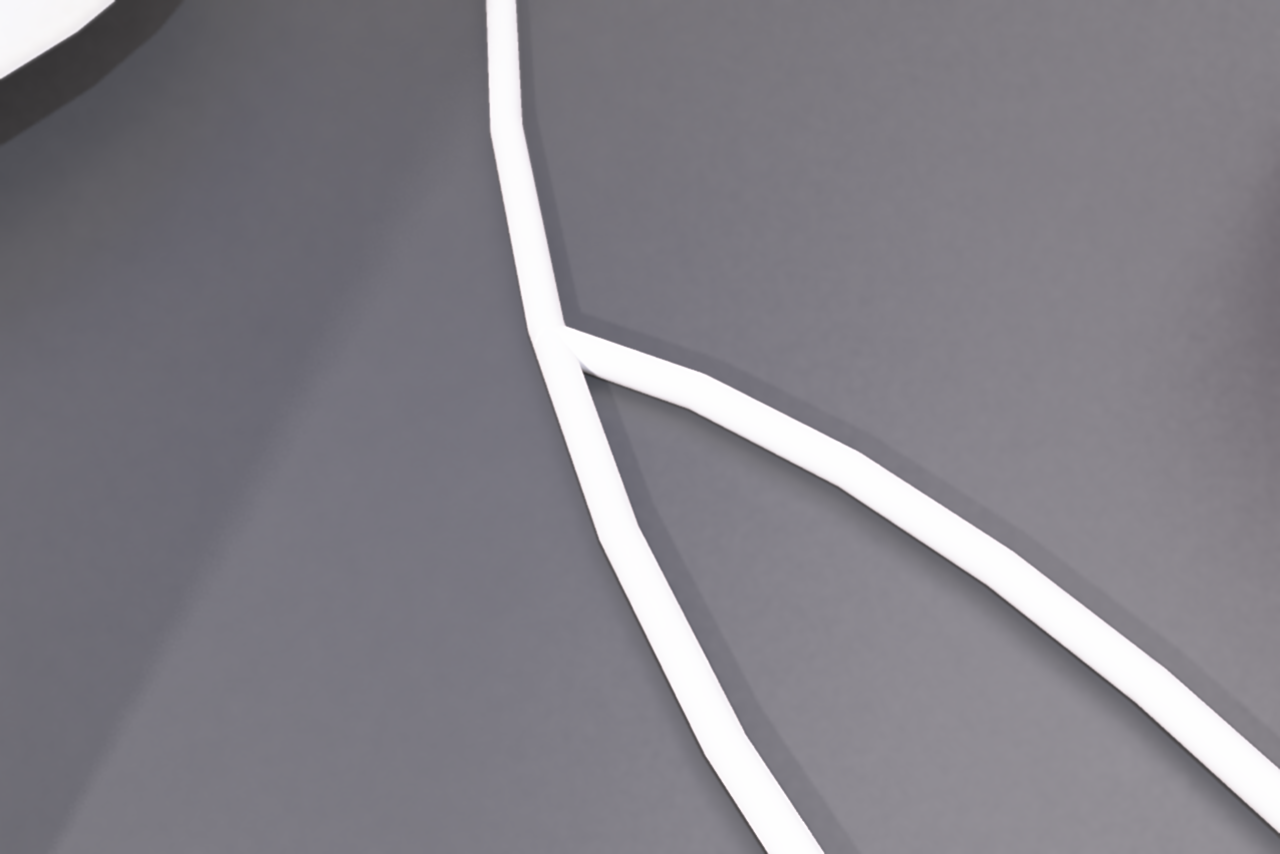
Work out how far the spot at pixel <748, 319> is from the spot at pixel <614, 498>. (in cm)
4.7 centimeters.
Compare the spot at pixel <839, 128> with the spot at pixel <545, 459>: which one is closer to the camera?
The spot at pixel <545, 459>.
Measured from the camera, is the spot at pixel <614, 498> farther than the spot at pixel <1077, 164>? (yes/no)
No.
